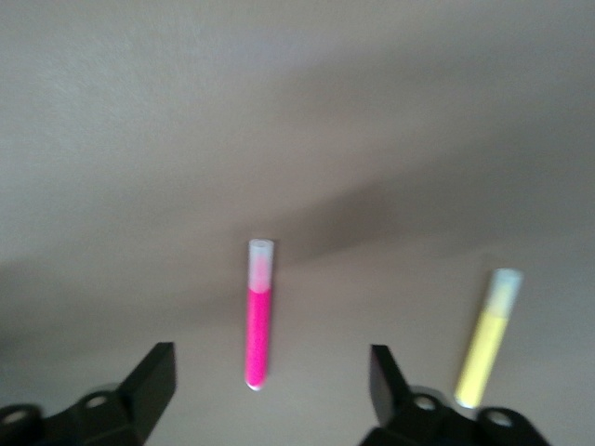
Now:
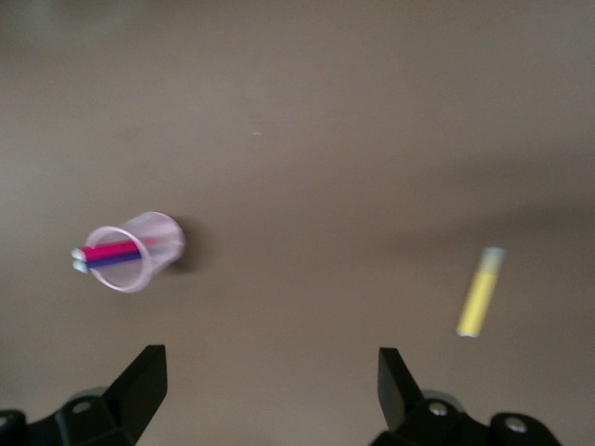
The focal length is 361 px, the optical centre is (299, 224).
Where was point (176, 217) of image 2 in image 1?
out of view
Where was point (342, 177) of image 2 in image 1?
[212, 188]
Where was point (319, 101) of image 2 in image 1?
[118, 25]
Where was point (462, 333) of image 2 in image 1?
[461, 404]
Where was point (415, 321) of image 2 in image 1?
hidden
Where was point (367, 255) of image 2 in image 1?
[290, 318]
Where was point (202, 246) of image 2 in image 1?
out of view
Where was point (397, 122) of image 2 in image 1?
[304, 55]
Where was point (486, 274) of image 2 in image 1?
[496, 316]
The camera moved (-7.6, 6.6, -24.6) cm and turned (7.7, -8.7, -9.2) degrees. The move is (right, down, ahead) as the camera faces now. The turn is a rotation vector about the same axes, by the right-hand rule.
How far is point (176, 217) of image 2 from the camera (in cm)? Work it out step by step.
Same point in image 1: out of view, so can't triangulate
Depth ~ 55.0 cm
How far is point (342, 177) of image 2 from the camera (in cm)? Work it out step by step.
Same point in image 1: (212, 188)
Lens distortion: small
Corrected for the turn = (212, 188) rotated by (-7.7, 8.7, 9.2) degrees = (271, 228)
Disparity in x = 271 - 342 = -71 px
Pixels from centre = 271 - 299 = -28 px
Depth = (focal length * move right - pixels from centre * move ahead) / disparity = (361 * (-7.6) - (-28) * (-24.6)) / (-71) = (-2743.6 - 688.8) / (-71) = -3432.4 / (-71) = 48.3 cm
